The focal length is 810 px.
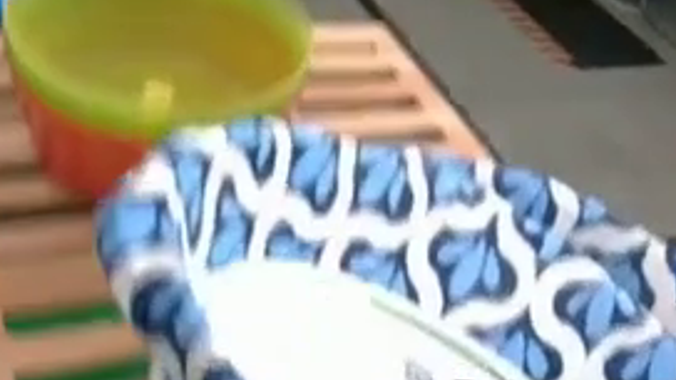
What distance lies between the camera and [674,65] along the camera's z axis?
2.818 m

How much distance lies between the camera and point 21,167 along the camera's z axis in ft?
1.024

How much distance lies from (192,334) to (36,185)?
7.68 inches

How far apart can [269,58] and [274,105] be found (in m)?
0.047

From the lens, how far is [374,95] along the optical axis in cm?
42.1

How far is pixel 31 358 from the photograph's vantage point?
9.59 inches

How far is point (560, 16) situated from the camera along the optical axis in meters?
2.919

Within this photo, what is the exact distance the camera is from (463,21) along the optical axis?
2.732m

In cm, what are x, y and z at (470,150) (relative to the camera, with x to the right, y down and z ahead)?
(6.3, -1.8, 39.9)

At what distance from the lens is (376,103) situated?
42.2 centimetres

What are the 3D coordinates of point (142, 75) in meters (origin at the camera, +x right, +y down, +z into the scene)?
(-0.081, -0.047, 0.336)

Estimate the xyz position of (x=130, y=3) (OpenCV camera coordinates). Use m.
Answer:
(-0.087, -0.077, 0.342)

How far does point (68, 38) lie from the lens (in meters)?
0.321

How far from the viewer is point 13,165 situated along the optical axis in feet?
1.020

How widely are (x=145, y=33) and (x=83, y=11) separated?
2.8cm
